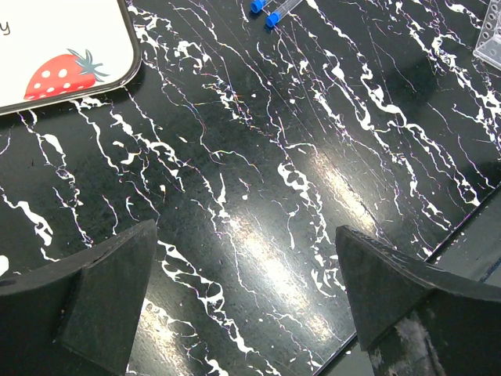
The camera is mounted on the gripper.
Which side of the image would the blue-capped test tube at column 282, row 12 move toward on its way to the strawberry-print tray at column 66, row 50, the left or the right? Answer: Left
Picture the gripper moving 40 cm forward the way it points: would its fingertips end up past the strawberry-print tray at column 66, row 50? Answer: Yes
